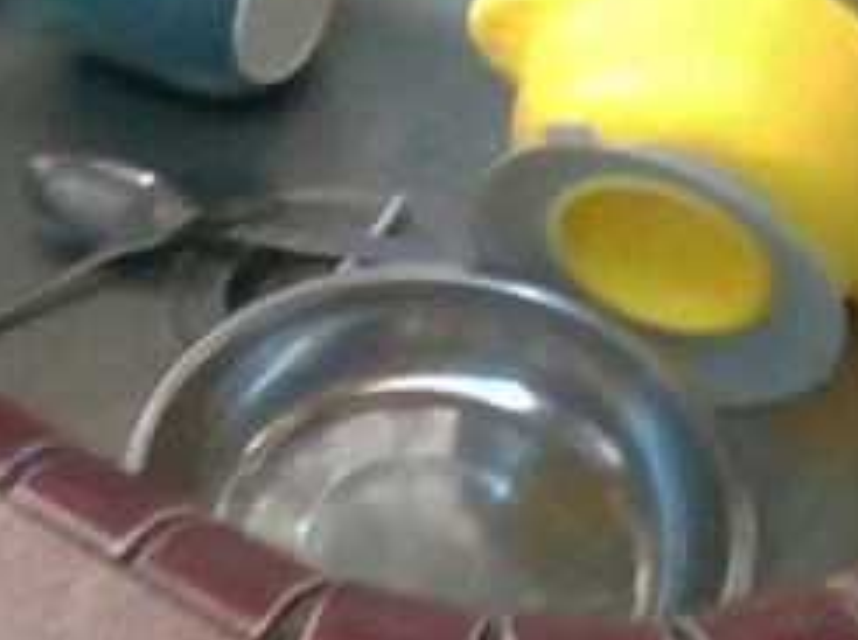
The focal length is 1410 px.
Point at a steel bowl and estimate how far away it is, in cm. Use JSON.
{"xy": [446, 463], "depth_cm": 34.2}
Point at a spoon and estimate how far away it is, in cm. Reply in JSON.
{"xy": [117, 208], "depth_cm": 44.2}
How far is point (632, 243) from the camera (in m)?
0.356
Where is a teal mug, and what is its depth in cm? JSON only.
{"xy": [201, 12], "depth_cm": 45.8}
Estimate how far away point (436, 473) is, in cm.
34.2
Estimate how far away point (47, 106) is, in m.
0.496
